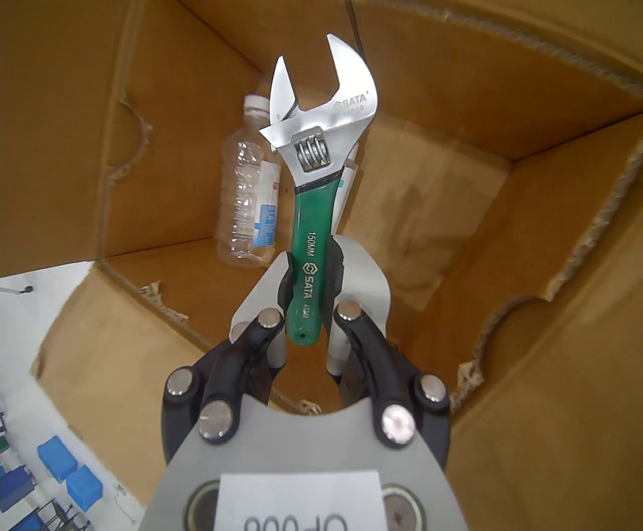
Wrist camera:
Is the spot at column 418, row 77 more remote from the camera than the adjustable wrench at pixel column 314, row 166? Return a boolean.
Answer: True
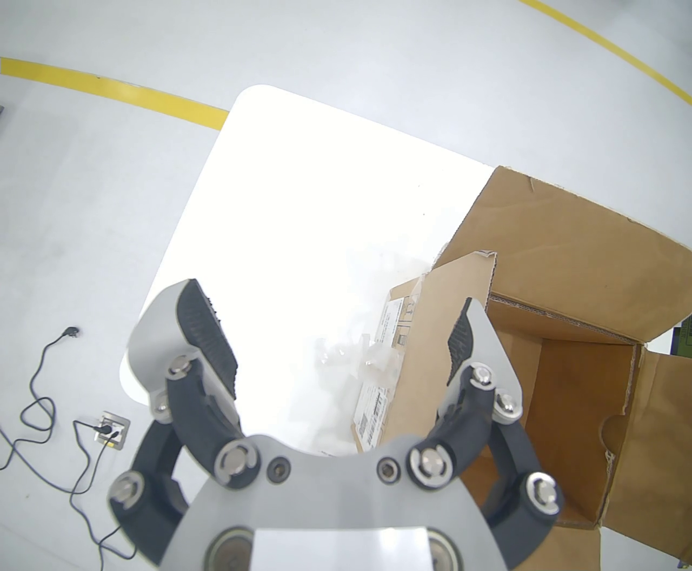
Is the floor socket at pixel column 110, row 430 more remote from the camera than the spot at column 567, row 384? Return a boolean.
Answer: True
